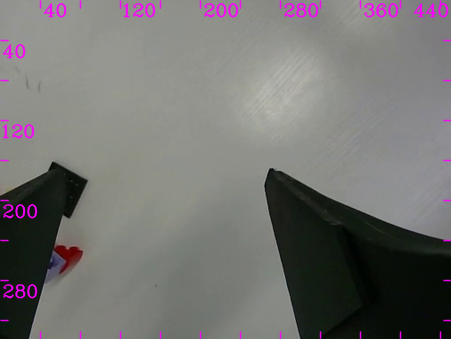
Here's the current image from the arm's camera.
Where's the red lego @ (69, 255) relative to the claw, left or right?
Going by the photo, left.
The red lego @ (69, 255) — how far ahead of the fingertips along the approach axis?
About 5.9 centimetres.
